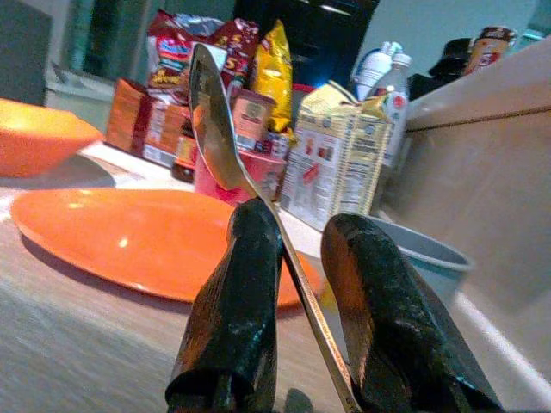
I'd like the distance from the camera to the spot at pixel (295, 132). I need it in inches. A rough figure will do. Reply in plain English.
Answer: I'd estimate 21 in.
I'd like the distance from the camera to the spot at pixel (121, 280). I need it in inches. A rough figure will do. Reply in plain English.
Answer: I'd estimate 7 in.
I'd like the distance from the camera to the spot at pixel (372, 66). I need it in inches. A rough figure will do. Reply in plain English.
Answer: I'd estimate 27 in.
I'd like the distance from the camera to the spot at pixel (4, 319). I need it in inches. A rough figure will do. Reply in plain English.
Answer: I'd estimate 7 in.
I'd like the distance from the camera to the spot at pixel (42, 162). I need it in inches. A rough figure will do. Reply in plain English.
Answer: I'd estimate 13 in.
